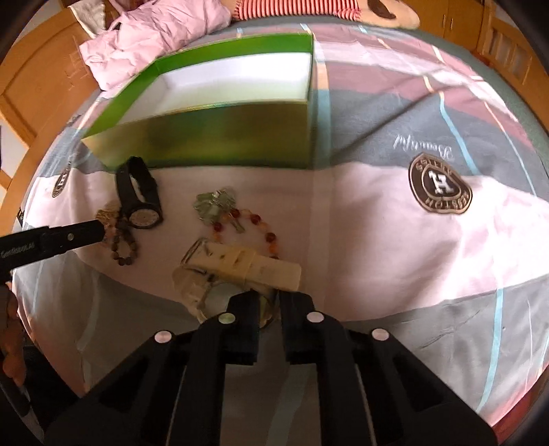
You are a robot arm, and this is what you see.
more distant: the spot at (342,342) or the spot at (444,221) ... The spot at (444,221)
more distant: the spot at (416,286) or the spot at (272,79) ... The spot at (272,79)
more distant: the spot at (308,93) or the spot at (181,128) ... The spot at (181,128)
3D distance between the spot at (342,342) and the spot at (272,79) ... 33.0 cm
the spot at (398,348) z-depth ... 5.1 cm
